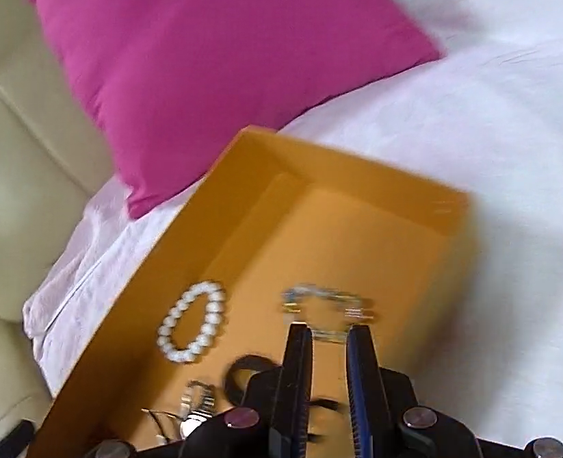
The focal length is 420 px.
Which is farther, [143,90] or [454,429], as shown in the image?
[143,90]

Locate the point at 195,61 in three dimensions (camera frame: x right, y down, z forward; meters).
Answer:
(-0.086, -0.160, 0.378)

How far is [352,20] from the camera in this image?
0.40 m

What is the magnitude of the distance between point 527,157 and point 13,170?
56.2cm

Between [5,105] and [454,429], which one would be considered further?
[5,105]

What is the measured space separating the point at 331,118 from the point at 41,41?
0.41 m

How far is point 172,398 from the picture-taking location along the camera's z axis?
0.994 feet

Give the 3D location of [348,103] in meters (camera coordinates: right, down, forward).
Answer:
(0.069, -0.132, 0.422)

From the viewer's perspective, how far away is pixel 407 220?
291mm

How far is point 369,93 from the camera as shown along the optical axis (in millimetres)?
421

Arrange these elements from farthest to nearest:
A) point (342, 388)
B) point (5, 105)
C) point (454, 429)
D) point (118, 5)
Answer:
point (5, 105) → point (118, 5) → point (342, 388) → point (454, 429)

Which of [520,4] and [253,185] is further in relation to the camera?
[520,4]

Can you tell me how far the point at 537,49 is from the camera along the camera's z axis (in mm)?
385

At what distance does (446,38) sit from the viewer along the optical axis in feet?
1.51

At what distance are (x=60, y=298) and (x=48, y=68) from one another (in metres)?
0.29

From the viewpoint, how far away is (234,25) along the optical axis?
1.243 ft

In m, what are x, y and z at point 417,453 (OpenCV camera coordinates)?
(0.027, 0.046, 0.074)

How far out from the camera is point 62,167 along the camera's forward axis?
1.552ft

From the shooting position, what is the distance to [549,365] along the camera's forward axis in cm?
20.1

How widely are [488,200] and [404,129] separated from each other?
4.57 inches

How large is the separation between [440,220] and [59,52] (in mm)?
434

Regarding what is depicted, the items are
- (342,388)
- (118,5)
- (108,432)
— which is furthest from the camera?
(118,5)

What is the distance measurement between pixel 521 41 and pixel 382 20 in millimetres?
176
